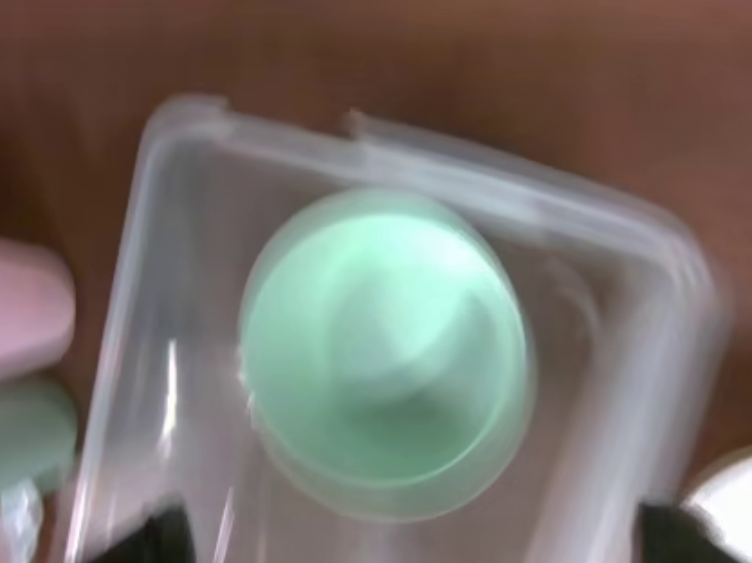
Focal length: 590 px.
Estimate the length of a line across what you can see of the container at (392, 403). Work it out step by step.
Physical span: about 30.2 cm
Edge pixels: (104, 348), (686, 460)
Span in pixels = sqrt((686 - 104)^2 + (460 - 348)^2) = 593 px
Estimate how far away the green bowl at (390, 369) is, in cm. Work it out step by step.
Physical span: about 15.8 cm
Edge pixels: (347, 191), (423, 516)
Span in pixels = sqrt((423 - 347)^2 + (516 - 191)^2) = 334 px
Distance from the camera = focal length * physical span / span in pixels = 590 * 15.8 / 334 = 27.9 cm
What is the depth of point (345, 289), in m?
0.261
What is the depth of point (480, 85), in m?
0.255
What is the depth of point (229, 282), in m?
0.301
